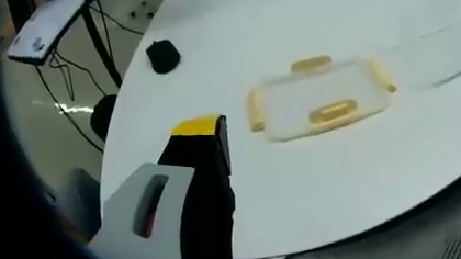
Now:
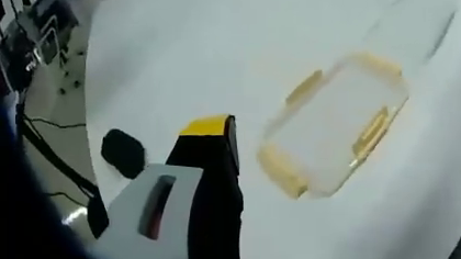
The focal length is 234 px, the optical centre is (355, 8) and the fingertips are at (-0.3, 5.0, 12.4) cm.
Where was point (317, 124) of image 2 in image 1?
[303, 93]
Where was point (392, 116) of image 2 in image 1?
[362, 114]
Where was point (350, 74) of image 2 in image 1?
[352, 71]
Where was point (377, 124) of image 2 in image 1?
[340, 108]
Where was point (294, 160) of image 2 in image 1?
[267, 107]
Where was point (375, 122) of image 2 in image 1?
[340, 106]
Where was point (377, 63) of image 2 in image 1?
[376, 72]
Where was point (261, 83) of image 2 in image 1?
[284, 53]
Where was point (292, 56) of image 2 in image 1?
[320, 44]
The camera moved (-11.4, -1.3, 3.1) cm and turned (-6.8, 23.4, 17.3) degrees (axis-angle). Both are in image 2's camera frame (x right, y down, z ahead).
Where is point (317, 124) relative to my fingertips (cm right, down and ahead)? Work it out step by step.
In image 1: (303, 93)
Lens distortion: large, but it mostly cancels out here
Without the rotation = (303, 93) rotated by (6.8, -23.4, -17.3) degrees = (222, 103)
Parallax in x = 222 - 317 = -95 px
Pixels from centre = 222 - 355 = -133 px
Depth = (focal length × move right - pixels from centre × move ahead) / parallax = (234 × (-11.4) - (-133) × 3.1) / (-95) = (-2667.6 - (-412.3)) / (-95) = -2255.3 / (-95) = 23.7 cm
Right of the camera ≈ -4.2 cm
Down from the camera ≈ 13.0 cm
Offset = (right, down, depth) - fingertips = (-4.2, 13.0, 23.7) - (-0.3, 5.0, 12.4) = (-3.9, 8.0, 11.3) cm
Would closing now pinch that exact spot? no
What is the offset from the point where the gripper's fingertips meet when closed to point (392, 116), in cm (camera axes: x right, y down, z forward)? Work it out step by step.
In image 1: (362, 114)
Lens distortion: large, but it mostly cancels out here
Without the rotation = (362, 114) rotated by (6.8, -23.4, -17.3) degrees = (294, 94)
Parallax in x = 294 - 392 = -98 px
Pixels from centre = 294 - 355 = -61 px
Depth = (focal length × move right - pixels from centre × move ahead) / parallax = (234 × (-11.4) - (-61) × 3.1) / (-98) = (-2667.6 - (-189.1)) / (-98) = -2478.5 / (-98) = 25.3 cm
Right of the camera ≈ 4.4 cm
Down from the camera ≈ 12.8 cm
Offset = (right, down, depth) - fingertips = (4.4, 12.8, 25.3) - (-0.3, 5.0, 12.4) = (4.7, 7.8, 12.9) cm
Would closing now pinch that exact spot? no
